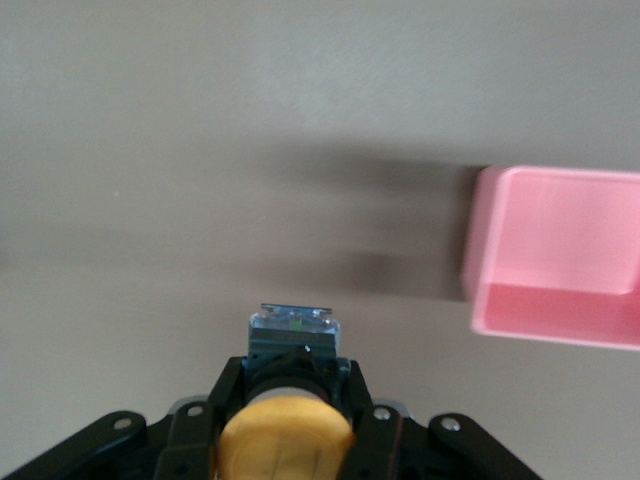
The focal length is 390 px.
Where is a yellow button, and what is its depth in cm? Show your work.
Position in the image: (281, 437)
Edges: (220, 438), (353, 438)
Apparent size = 353 - 220 = 133 px
Actual size: about 3.6 cm
Distance = focal length * actual size / apparent size = 390 * 3.6 / 133 = 10.6 cm
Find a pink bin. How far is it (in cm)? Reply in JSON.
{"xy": [552, 272], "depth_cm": 30.6}
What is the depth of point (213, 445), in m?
0.099
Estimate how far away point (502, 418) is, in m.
0.350
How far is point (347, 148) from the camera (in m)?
0.298
